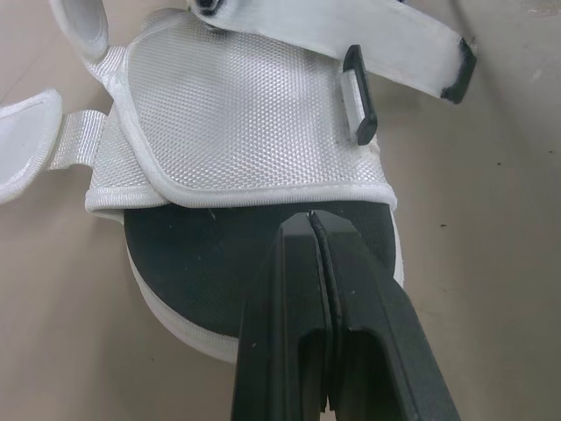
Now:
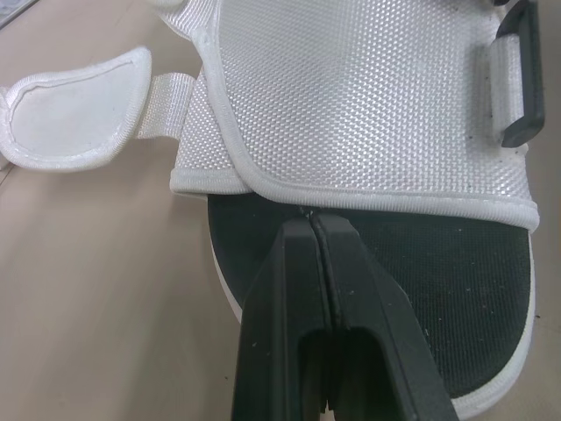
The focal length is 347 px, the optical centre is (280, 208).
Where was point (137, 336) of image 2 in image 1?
[79, 368]
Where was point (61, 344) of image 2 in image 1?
out of view
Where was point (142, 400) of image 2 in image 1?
out of view
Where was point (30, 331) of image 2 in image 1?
out of view
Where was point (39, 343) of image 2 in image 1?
out of view
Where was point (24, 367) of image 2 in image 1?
out of view
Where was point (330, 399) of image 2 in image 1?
on the gripper
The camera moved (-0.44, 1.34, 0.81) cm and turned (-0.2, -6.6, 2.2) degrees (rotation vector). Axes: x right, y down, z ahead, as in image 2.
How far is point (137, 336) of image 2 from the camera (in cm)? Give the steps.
In image 1: (79, 368)
Lens distortion: small
Corrected for the turn = (79, 368) rotated by (0.2, 6.6, -2.2) degrees = (135, 364)
Disparity in y = 364 − 336 = 28 px
Pixels from centre = 364 − 208 = 156 px
Depth = (focal length × move down − pixels from centre × move ahead) ÷ disparity = (347 × 1.34 − 156 × 0.81) ÷ 28 = (464.98 − 126.36) ÷ 28 = 338.62 ÷ 28 = 12.1 cm
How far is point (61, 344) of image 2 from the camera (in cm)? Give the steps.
In image 1: out of view, so can't triangulate
Depth ≈ 12.2 cm
